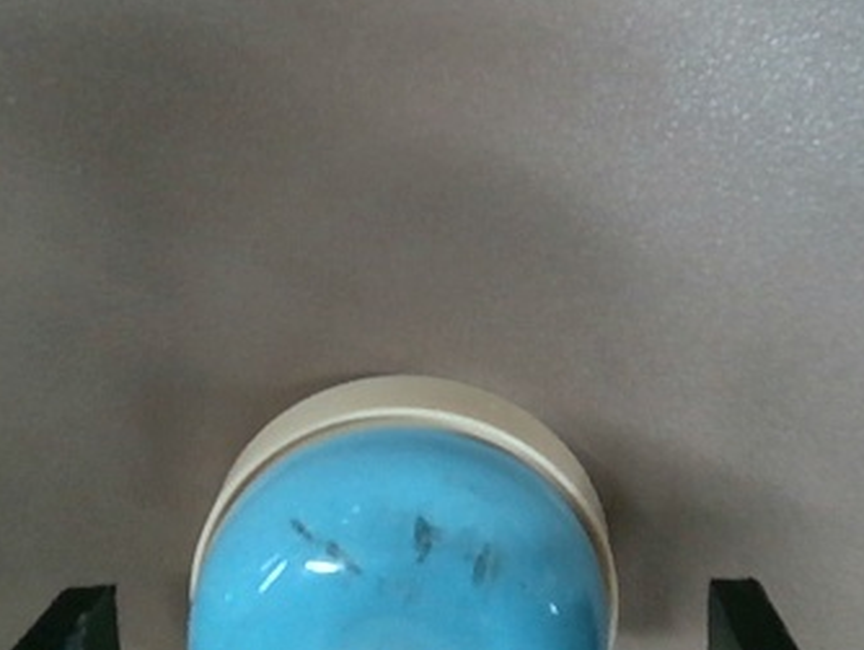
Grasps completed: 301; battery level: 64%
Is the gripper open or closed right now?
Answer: It is open.
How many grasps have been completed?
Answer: 301 grasps
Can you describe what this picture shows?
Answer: A round, glossy blue object with a beige rim and some dark marks sits on a plain brownish-grey surface, with dark gripper tips at the two lower corners.
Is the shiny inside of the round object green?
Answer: No, the shiny part inside the rim is blue.
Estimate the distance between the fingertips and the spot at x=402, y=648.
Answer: About 45mm.
